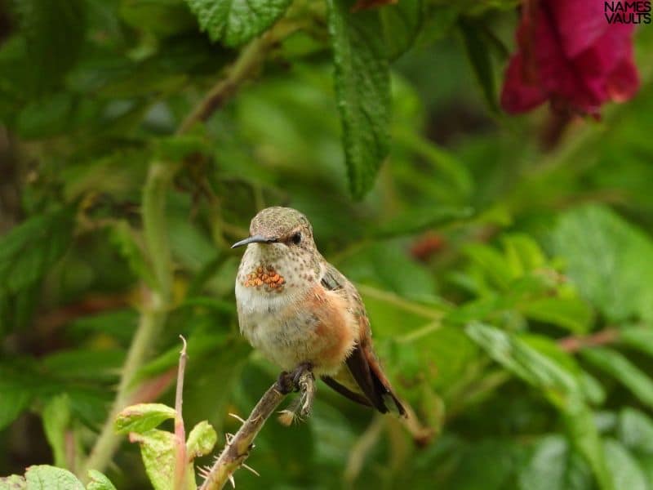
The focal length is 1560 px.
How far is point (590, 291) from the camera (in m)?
0.647
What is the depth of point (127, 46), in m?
0.539
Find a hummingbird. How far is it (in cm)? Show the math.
Pixel: (307, 309)
Edges: (250, 224), (384, 412)
Apparent size = sqrt((384 - 250)^2 + (412 - 224)^2) = 231 px
Actual size ≈ 6.6 cm
Distance = focal length * actual size / apparent size = 1560 * 6.6 / 231 = 44.6 cm
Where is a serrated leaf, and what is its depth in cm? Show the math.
Pixel: (523, 359)
Edges: (466, 327), (579, 393)
Apparent size = sqrt((579 - 466)^2 + (393 - 327)^2) = 131 px
Actual size ≈ 4.3 cm
Distance = focal length * actual size / apparent size = 1560 * 4.3 / 131 = 51.2 cm
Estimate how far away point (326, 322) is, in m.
0.444
